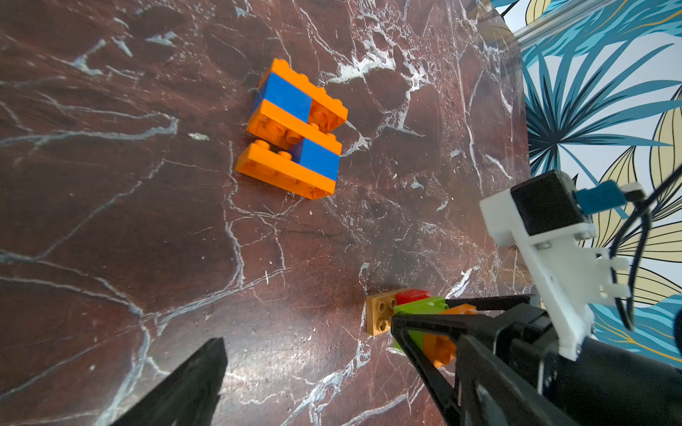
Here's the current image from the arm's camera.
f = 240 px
> Where is the lime green brick at (427, 306) left-right relative to the gripper fingers, and how far? Tell me briefly.
Probably 78 mm right.
> Teleop check — nudging the hand 67 mm forward, would it still be short of the lime green brick at (427, 306)?
yes
